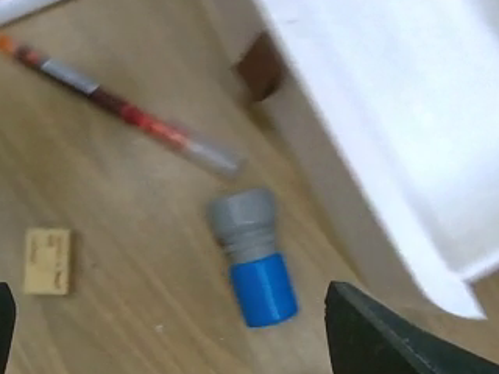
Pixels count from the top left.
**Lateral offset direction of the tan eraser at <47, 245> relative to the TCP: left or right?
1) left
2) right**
1

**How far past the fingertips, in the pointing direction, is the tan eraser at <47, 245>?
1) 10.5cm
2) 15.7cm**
1

